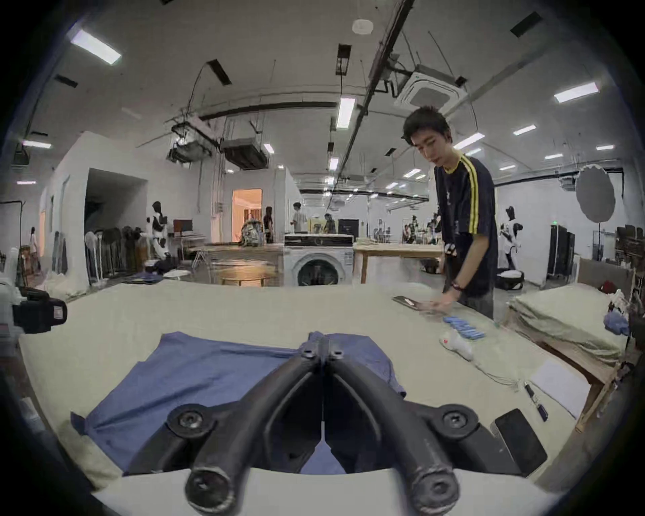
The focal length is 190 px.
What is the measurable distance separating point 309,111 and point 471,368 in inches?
289.25

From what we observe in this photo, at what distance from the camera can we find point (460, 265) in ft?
2.498

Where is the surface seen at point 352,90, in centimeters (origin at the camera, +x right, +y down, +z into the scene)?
(67.2, -372.6, 313.8)

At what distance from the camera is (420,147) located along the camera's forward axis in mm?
638

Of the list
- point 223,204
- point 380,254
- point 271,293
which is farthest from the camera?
point 223,204

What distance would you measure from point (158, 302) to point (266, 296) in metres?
0.554

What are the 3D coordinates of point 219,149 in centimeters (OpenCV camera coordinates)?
(-329.3, -347.4, 491.0)

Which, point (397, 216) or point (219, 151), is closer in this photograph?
point (219, 151)

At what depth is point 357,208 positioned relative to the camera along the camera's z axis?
812.3 cm

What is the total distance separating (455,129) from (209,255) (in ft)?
27.386

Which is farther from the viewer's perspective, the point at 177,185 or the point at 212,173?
the point at 212,173

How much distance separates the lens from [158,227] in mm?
2861

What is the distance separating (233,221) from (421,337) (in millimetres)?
6933

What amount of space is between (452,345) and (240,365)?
1.895 feet

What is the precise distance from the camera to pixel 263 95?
3239 millimetres

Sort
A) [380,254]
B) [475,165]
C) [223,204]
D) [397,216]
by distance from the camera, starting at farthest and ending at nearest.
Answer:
[397,216] → [223,204] → [380,254] → [475,165]

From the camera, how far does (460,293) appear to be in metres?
0.661

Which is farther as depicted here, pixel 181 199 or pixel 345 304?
pixel 181 199

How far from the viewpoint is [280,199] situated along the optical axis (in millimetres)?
6276

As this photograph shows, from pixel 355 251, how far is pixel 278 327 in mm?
1118

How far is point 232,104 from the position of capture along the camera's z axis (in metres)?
3.391

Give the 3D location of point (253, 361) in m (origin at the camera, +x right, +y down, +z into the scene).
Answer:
(-0.173, 0.261, 0.419)

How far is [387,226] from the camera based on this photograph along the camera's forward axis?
308.83 inches
